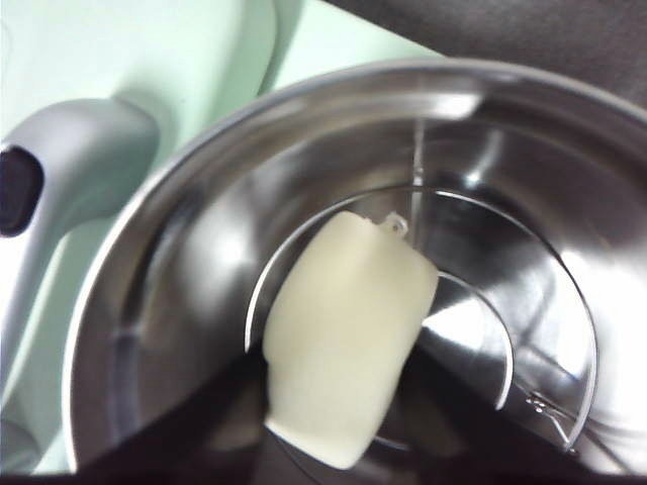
Operator: Say which is nearer to the lens: the surface at <464, 426> or the steel pot at <153, 303>. Reply in plain English.
Robot: The surface at <464, 426> is the nearer one.
Operator: Range to the smooth cylindrical bun at <350, 323>? Use millimeters. Reply in plain English.
Robot: Its depth is about 103 millimetres.
Operator: Estimate how far the smooth cylindrical bun at <350, 323> lies from the steel pot at <153, 303> in the physical scene. Use millimeters. Reply in plain English.
Robot: Roughly 50 millimetres in a straight line.
Operator: What's the distance between the surface at <198, 324> and the surface at <459, 254>? Use millimeters. Reply in plain English.
Robot: 84 millimetres or so.
Operator: Straight-line distance, the surface at <110, 416> to the surface at <300, 161>? Use millimeters. Reply in plain English.
Robot: ~82 millimetres
Operator: Find the distance between the surface at <459, 254> and the camera. Use millimeters. Reply in plain English.
Robot: Roughly 148 millimetres from the viewpoint.
Operator: Report the depth value at the surface at <380, 32>. Use millimeters. Reply in plain English.
Robot: About 170 millimetres from the camera.
